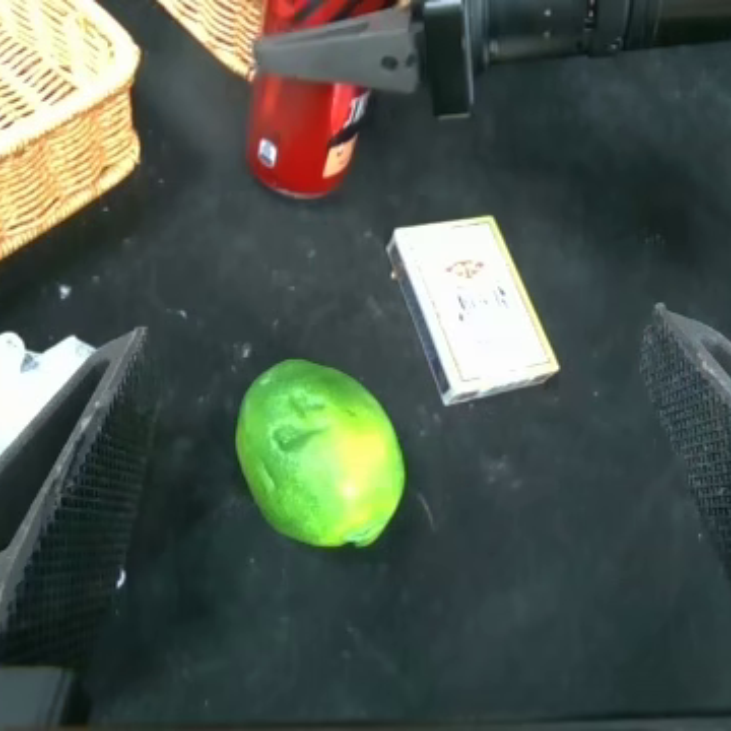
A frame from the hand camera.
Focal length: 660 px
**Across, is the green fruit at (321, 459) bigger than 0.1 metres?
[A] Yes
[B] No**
[B] No

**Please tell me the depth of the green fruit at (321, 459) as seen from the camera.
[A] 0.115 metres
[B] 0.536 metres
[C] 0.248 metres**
[C] 0.248 metres

